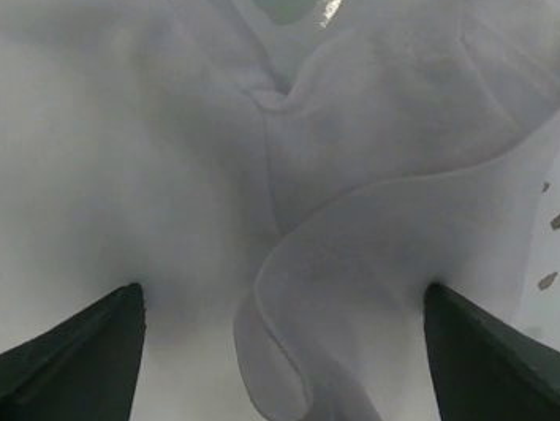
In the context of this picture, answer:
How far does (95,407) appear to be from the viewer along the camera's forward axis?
10.6 centimetres

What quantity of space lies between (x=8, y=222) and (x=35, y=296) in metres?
0.022

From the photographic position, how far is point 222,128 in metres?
0.133

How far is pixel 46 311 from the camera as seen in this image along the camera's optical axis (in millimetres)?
156

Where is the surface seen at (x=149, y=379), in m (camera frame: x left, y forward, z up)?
(0.036, 0.171, -0.046)

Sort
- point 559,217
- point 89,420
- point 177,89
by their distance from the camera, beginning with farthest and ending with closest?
1. point 559,217
2. point 177,89
3. point 89,420

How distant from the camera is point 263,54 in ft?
0.410

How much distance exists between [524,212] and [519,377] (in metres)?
0.070

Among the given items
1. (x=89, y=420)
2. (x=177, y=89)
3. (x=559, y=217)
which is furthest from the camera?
(x=559, y=217)

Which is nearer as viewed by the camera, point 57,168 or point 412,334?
point 57,168

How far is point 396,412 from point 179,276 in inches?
2.74

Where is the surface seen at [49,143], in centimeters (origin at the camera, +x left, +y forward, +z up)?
(4.8, 13.1, 1.4)

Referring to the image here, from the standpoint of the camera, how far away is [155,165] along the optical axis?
0.136m

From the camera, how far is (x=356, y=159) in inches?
5.38

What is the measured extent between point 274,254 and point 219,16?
0.055m

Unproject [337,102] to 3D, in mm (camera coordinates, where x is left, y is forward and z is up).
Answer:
(-12, 130, 23)

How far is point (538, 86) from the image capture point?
0.428 feet

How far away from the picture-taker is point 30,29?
0.389 ft

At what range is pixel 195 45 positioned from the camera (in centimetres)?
12.3

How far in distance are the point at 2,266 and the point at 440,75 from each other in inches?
4.27

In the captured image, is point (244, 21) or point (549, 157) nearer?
point (244, 21)

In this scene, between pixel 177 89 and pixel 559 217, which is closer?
pixel 177 89

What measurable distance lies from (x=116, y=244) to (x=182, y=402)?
0.188ft
